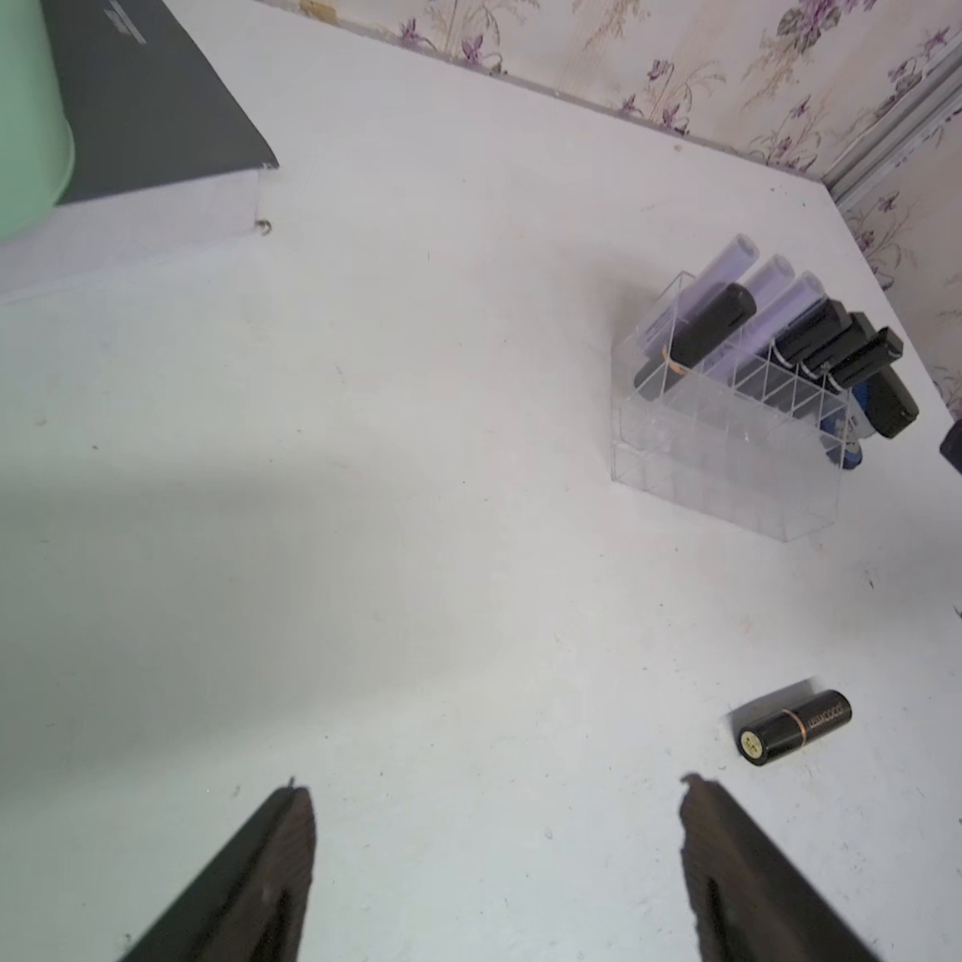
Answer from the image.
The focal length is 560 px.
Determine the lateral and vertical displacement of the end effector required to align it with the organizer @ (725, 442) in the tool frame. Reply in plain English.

The alignment correction needed for the organizer @ (725, 442) in the gripper frame is 15.7 cm right and 6.1 cm down.

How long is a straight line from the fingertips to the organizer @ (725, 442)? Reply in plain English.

Measured at the fingertips, my distance to the organizer @ (725, 442) is 34.8 cm.

